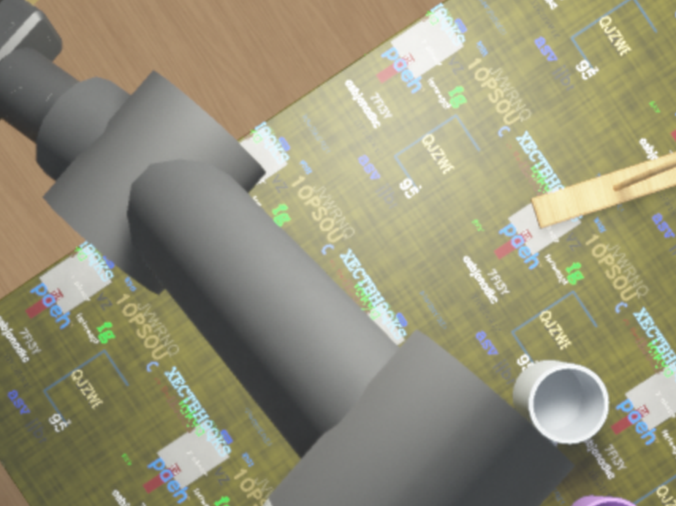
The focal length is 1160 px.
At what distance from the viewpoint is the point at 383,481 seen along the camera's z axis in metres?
0.488

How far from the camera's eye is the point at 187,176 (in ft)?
2.214

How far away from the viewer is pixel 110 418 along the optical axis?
112.0 centimetres

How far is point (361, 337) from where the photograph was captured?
56.1 cm

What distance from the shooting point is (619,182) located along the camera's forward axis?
1104 millimetres

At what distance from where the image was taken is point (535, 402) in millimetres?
1123

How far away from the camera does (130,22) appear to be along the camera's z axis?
2073mm
